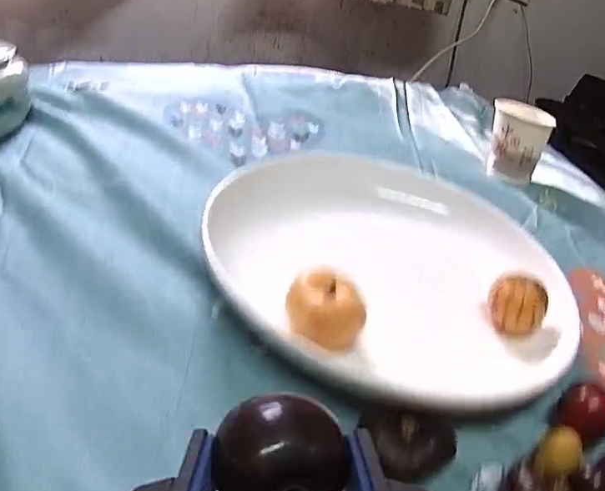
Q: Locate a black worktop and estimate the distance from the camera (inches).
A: no black worktop visible
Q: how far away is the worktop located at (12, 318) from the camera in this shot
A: 10.0 inches
